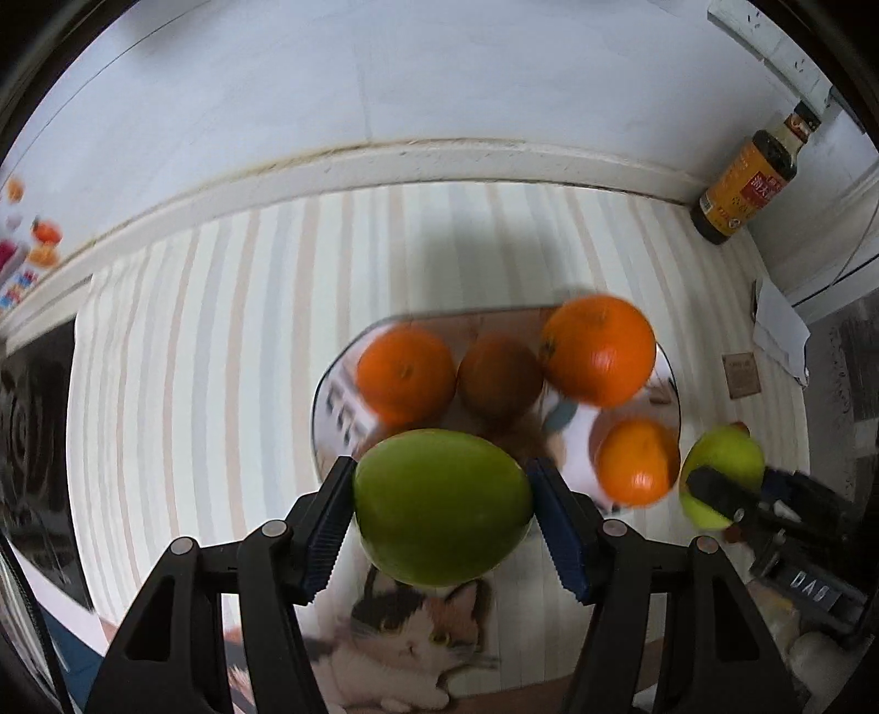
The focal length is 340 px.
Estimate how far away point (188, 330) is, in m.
0.25
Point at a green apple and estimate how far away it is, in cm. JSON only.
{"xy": [440, 502], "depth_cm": 8.6}
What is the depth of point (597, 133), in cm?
24.2
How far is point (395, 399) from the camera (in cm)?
19.1
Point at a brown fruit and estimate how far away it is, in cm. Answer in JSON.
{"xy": [499, 373], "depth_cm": 19.1}
